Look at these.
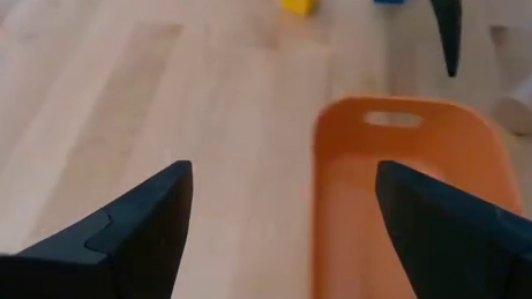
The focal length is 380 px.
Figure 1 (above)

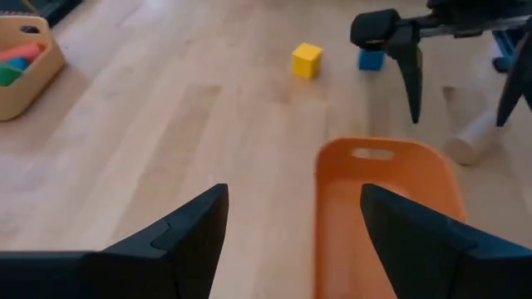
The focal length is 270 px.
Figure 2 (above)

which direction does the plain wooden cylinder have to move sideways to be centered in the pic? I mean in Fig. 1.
left
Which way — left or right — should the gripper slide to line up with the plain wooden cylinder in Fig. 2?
right
